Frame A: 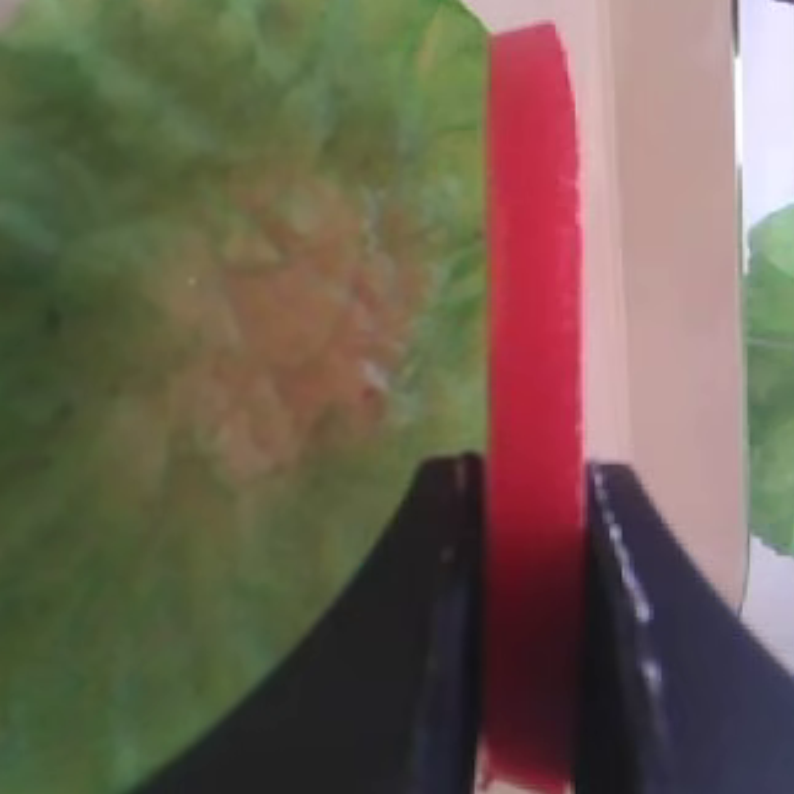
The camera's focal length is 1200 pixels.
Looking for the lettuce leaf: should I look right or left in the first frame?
left
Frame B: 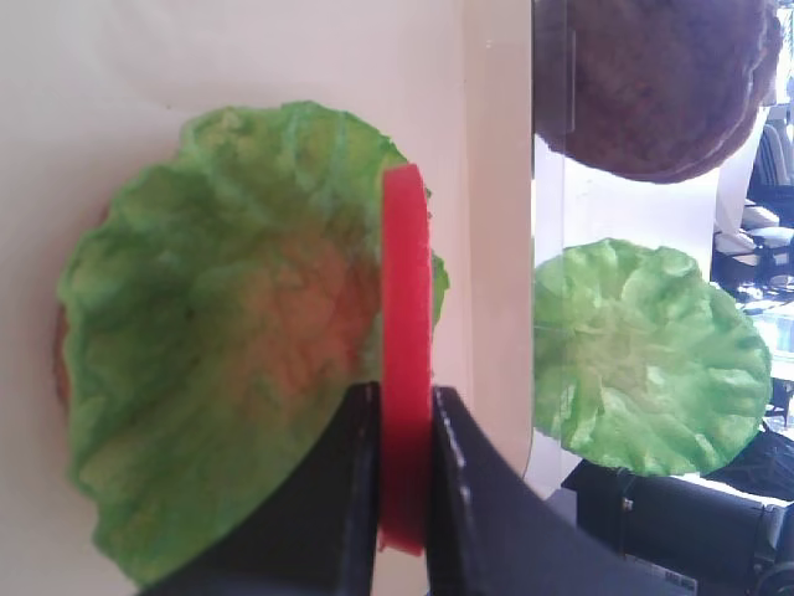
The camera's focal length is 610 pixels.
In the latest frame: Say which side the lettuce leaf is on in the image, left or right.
right
